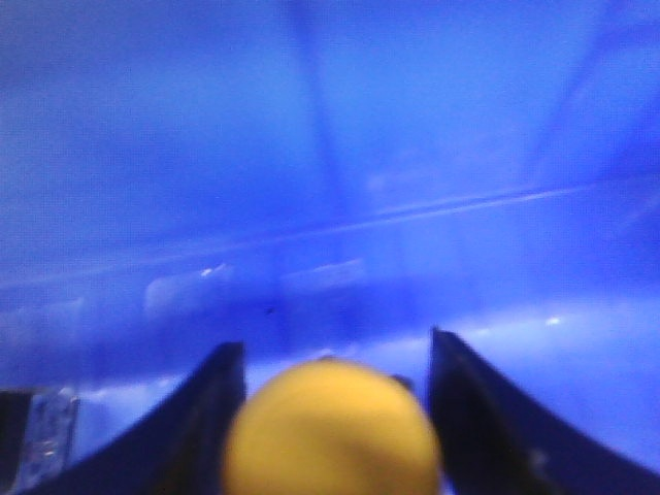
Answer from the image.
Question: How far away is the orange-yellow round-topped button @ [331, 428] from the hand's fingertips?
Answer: 3.0 cm.

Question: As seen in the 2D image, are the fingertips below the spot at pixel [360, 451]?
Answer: No.

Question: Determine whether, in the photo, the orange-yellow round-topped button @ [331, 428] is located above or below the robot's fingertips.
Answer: Below.

